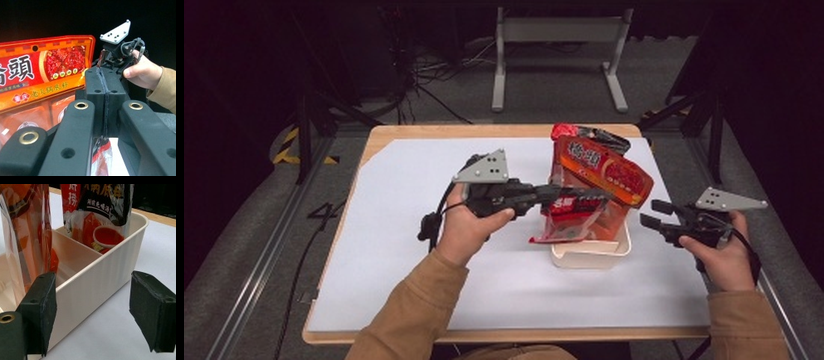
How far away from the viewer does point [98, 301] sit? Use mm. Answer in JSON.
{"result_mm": 215}
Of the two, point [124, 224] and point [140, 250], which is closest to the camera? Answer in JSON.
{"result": "point [124, 224]"}
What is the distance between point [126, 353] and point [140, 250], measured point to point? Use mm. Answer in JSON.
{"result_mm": 193}
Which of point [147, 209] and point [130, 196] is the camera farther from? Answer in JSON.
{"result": "point [147, 209]"}
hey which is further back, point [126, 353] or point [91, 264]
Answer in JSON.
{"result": "point [126, 353]"}
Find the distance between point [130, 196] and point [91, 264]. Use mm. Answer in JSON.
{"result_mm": 76}
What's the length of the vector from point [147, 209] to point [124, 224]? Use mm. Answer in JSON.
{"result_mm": 1941}
